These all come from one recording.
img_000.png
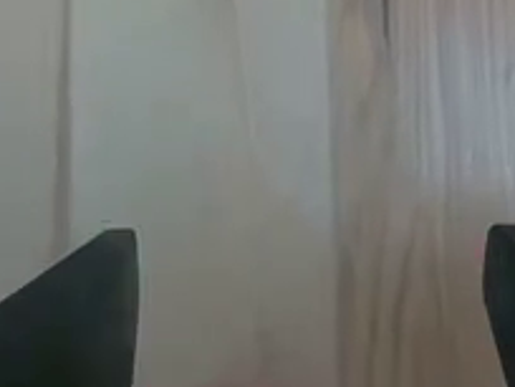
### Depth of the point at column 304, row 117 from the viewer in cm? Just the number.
13.8

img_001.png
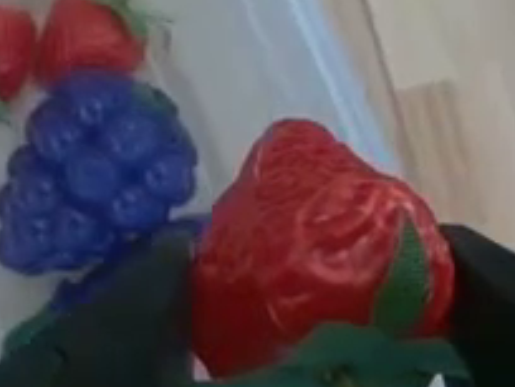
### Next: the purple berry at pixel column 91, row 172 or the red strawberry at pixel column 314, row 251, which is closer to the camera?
red strawberry

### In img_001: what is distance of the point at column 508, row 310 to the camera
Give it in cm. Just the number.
8.7

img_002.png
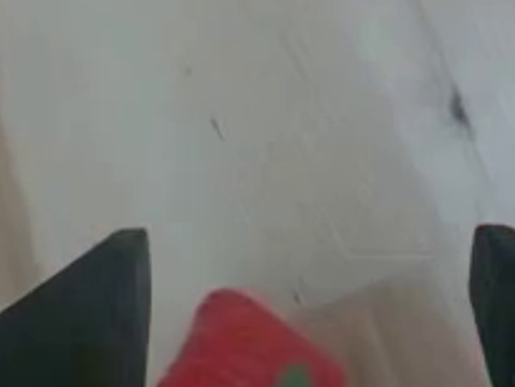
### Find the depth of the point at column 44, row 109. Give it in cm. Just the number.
17.2

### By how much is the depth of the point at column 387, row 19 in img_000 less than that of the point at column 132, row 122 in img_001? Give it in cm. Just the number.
7.6

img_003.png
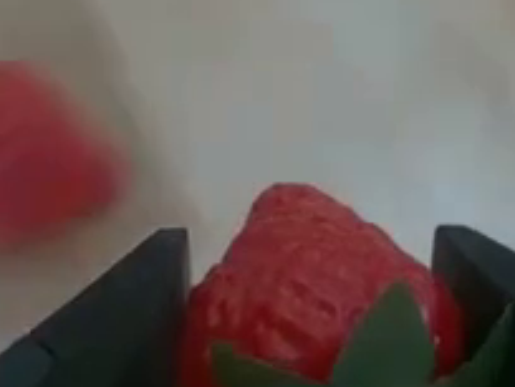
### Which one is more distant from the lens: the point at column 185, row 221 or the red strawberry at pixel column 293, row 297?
point at column 185, row 221

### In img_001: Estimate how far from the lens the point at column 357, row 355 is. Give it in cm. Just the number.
9.4

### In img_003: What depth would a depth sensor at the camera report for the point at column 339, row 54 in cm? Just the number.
17.6

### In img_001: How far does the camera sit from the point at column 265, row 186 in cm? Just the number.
9.9

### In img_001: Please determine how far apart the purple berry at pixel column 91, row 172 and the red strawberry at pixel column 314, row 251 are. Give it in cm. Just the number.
12.9

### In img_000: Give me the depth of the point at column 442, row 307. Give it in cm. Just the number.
13.6

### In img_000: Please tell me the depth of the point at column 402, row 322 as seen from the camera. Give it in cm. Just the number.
13.6

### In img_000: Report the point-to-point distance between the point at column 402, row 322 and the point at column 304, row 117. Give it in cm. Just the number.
3.7

